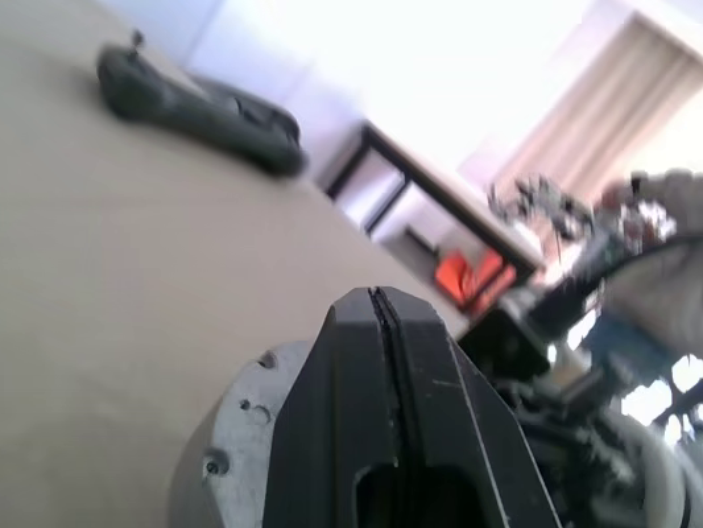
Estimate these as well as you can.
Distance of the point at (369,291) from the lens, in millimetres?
Estimated at 90 millimetres.
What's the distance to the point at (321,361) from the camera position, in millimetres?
Looks like 71 millimetres.
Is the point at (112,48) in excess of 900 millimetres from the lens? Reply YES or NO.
NO
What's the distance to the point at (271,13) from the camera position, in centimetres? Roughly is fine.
Depth: 86 centimetres.
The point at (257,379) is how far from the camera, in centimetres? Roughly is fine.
13 centimetres.
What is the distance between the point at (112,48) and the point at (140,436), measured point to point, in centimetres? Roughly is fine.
Roughly 33 centimetres.
